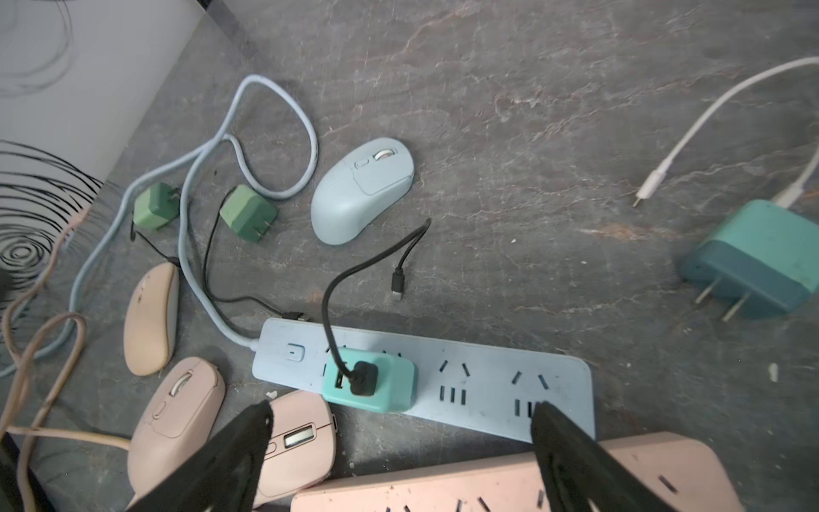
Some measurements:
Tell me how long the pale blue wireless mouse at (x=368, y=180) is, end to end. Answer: 0.107m
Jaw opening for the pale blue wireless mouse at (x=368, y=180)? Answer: 0.054m
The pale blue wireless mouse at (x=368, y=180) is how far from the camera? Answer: 0.239m
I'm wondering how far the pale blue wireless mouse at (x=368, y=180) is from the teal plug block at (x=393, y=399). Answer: 0.159m
